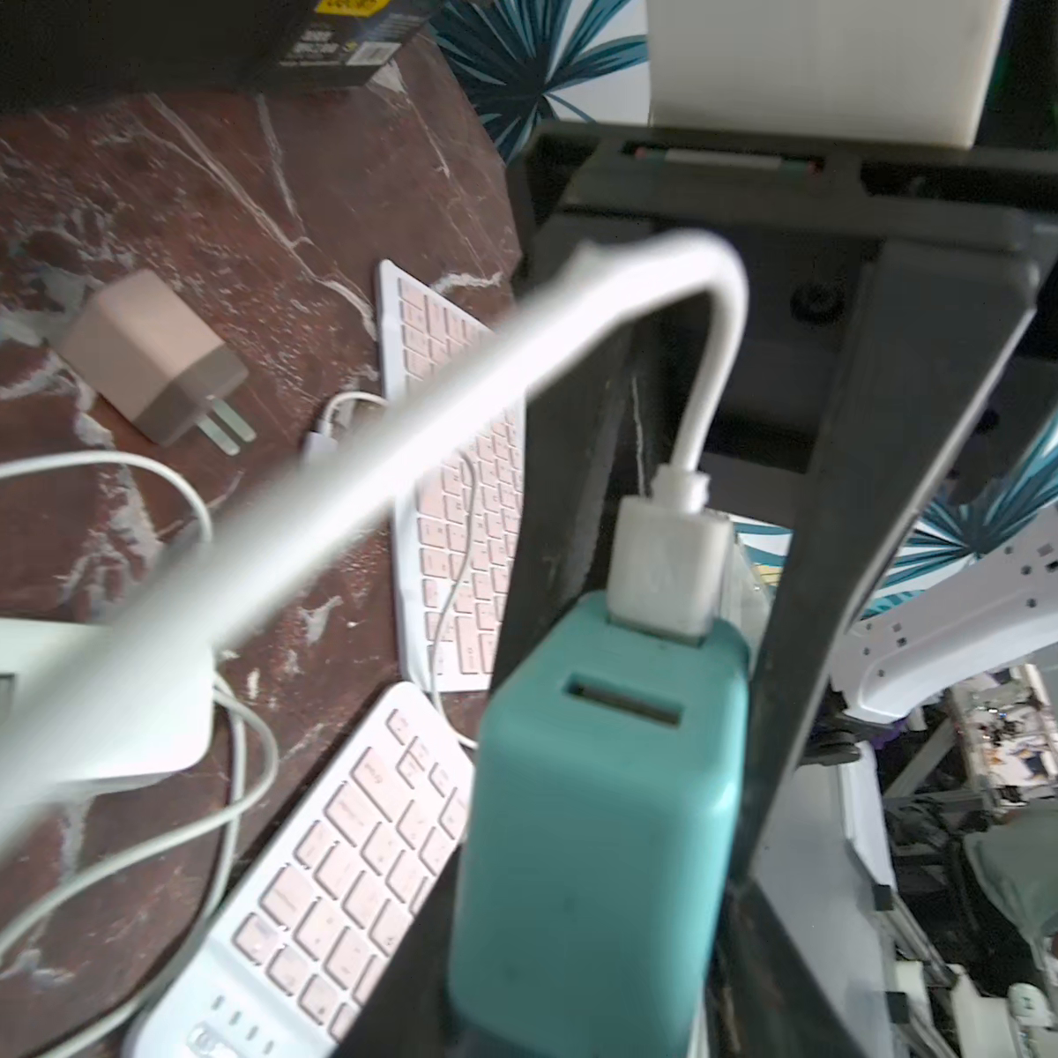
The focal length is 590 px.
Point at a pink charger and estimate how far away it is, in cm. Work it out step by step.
Location: (153, 356)
Endpoints: (125, 415), (212, 329)
Apparent span = sqrt((212 - 125)^2 + (415 - 329)^2) = 122 px
Physical span ≈ 4.4 cm
Depth = focal length * physical span / apparent span = 590 * 4.4 / 122 = 21.3 cm
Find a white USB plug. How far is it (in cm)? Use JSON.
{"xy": [662, 568], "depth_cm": 7.7}
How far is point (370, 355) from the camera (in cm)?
33.9
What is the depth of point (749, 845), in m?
0.071
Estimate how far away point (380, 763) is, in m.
0.259
